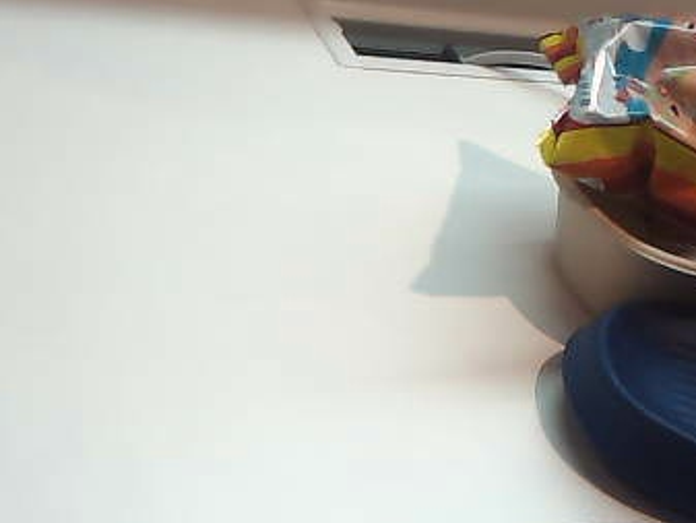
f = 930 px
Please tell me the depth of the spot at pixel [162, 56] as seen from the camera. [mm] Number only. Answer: 490
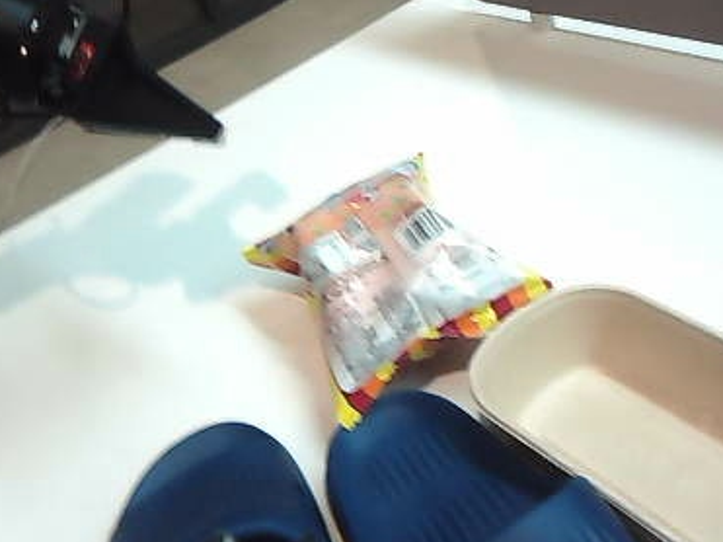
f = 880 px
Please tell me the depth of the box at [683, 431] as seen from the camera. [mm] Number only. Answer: 465
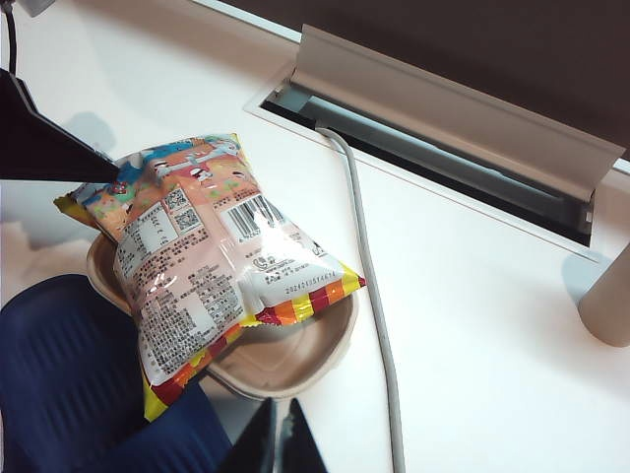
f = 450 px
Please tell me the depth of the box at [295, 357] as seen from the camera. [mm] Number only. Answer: 329
